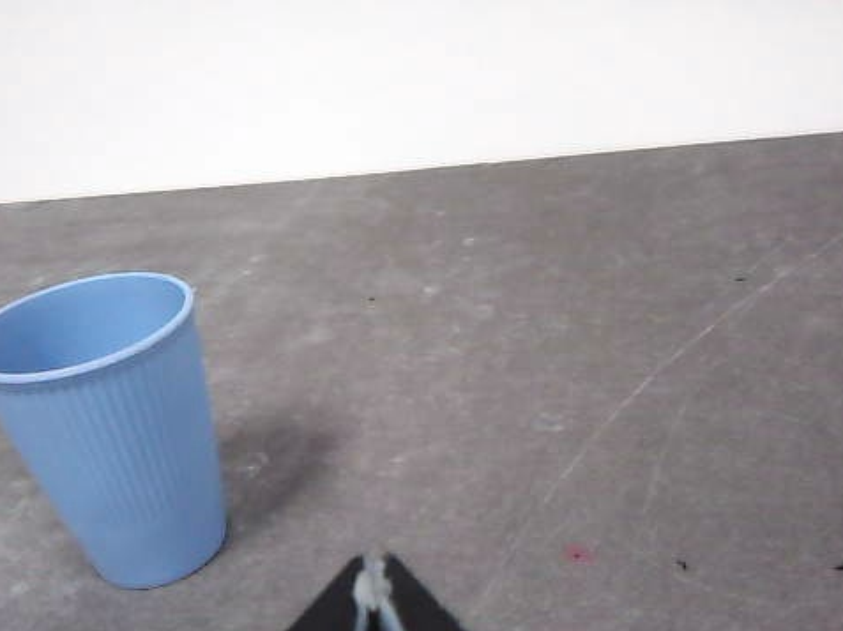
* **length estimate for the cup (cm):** 12
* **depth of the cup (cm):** 25
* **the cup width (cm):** 7
